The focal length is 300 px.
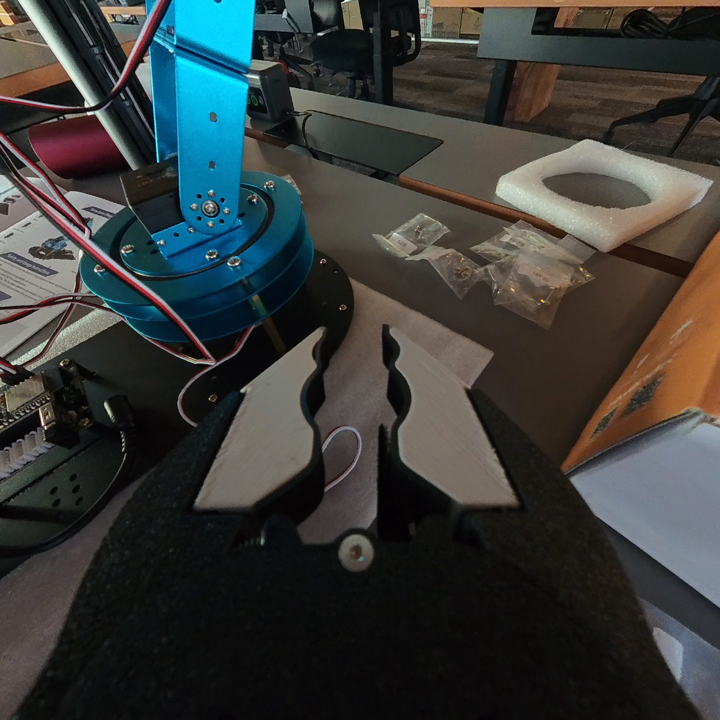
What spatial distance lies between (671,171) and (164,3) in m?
0.37

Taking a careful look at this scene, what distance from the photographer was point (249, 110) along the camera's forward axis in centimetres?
47.5

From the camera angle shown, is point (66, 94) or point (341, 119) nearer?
point (341, 119)

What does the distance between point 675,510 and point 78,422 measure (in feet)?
0.88

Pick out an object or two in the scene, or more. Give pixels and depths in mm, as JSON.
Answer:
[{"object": "circuit board", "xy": [35, 405], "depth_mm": 159}, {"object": "orange box", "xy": [662, 370], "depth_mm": 113}, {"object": "small blue robot arm kit", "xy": [202, 249], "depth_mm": 154}, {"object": "round black base plate", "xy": [331, 288], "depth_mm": 228}]

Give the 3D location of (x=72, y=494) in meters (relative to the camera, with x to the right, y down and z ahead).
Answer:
(-0.152, 0.071, 0.160)

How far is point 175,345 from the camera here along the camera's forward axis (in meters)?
0.21

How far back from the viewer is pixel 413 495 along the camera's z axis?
0.07 metres

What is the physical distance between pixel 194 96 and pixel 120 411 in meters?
0.16

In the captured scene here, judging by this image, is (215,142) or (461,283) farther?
(461,283)

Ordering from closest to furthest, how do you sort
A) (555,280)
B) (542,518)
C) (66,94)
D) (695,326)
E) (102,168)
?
(542,518), (695,326), (555,280), (102,168), (66,94)

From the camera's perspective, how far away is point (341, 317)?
0.695ft

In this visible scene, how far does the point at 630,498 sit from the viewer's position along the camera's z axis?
116 mm

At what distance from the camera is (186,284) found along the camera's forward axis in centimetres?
13.9

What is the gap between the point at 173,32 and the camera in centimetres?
10.3

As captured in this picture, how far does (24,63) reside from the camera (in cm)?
70.8

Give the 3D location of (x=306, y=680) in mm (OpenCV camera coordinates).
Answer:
(-7, 41, 39)

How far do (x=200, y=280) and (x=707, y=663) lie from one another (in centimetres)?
25.1
